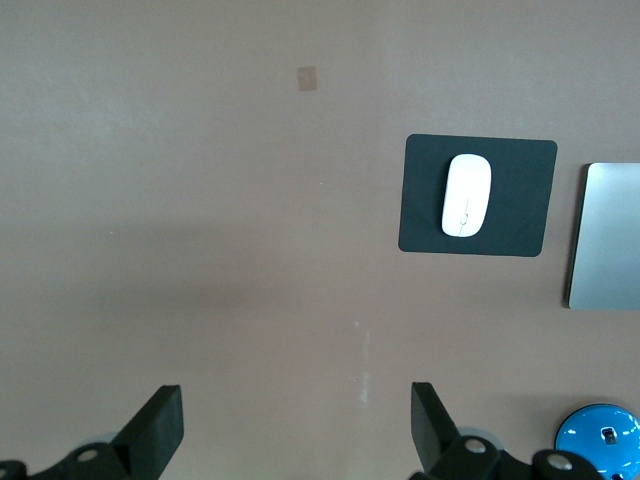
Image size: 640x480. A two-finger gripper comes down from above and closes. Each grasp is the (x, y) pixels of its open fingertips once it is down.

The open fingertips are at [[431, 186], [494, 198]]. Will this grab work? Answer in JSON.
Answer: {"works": true}

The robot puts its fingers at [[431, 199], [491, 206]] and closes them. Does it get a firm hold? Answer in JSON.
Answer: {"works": true}

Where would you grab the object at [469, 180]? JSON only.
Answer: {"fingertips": [[434, 192], [490, 197]]}

